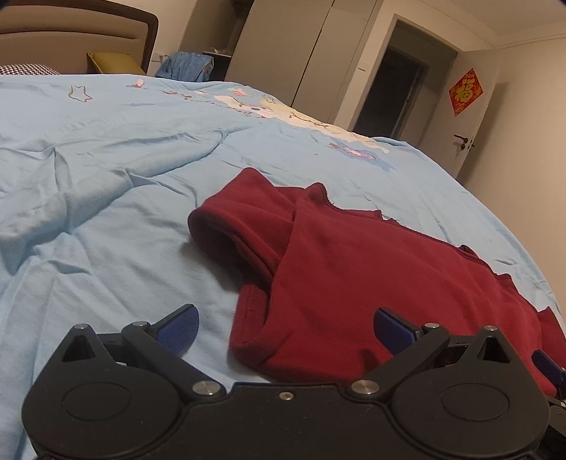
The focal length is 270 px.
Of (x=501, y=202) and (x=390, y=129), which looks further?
(x=390, y=129)

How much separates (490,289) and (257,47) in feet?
10.16

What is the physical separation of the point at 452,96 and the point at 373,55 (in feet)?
3.10

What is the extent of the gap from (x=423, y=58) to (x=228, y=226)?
442.5 centimetres

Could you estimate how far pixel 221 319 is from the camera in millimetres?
146

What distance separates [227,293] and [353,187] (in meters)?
0.37

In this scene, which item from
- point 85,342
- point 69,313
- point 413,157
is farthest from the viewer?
point 413,157

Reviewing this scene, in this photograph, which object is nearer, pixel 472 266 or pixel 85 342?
pixel 85 342

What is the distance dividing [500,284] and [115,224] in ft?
1.64

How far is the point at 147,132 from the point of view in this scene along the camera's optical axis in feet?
1.08

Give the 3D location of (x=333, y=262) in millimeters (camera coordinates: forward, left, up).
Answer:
(213, -40, -26)

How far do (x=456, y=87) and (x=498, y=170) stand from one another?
1009 millimetres

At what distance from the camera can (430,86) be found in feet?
10.80

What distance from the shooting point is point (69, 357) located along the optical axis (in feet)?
0.21

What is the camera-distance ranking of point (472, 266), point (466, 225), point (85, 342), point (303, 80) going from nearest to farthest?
point (85, 342)
point (472, 266)
point (466, 225)
point (303, 80)

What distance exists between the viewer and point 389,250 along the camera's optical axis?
25.3 centimetres

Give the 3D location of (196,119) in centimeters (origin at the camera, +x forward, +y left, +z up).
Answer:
(53.9, 19.0, 24.5)

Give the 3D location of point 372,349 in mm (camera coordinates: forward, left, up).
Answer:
(144, -53, -71)

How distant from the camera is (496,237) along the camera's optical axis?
57.8 centimetres

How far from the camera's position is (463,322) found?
18.8cm

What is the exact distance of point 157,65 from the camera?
2134mm

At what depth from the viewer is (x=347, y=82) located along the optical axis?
8.342 feet

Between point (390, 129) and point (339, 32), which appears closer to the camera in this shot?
point (339, 32)
